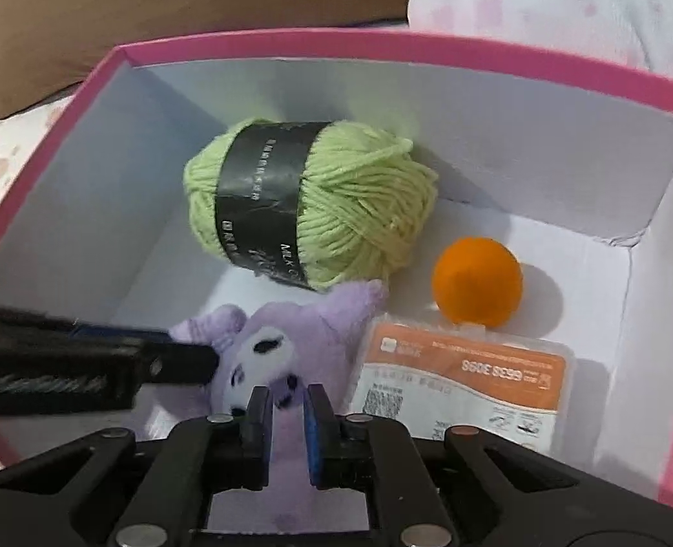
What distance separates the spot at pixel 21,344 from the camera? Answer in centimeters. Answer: 11.1 centimeters
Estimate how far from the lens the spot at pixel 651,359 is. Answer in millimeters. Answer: 133 millimeters
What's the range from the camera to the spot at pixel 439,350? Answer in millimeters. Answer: 185 millimeters
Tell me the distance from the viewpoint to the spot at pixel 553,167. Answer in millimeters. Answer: 191 millimeters
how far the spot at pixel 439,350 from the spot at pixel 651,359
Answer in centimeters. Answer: 8.3 centimeters
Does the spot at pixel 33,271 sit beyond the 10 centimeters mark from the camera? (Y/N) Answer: Y
